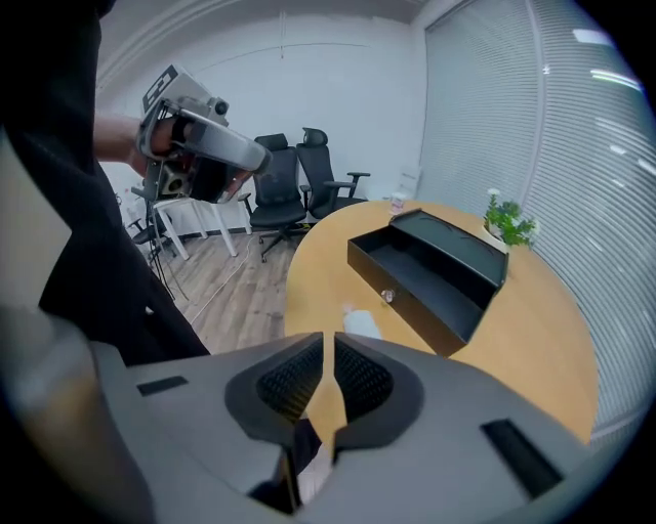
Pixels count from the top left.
Camera-to-spot at pixel [354, 380] range?
Around 84 millimetres
The small shiny catch at [387, 296] — depth?
Around 218 millimetres
I'd like the distance from the camera to the spot at pixel [379, 195].
Around 1705 millimetres
In three-dimensional space, how far apart are the spot at pixel [350, 370] and the spot at pixel [313, 178]?
Around 1374 millimetres
How far is the spot at pixel [313, 178] from me, looking through this camera?
Around 1223 millimetres
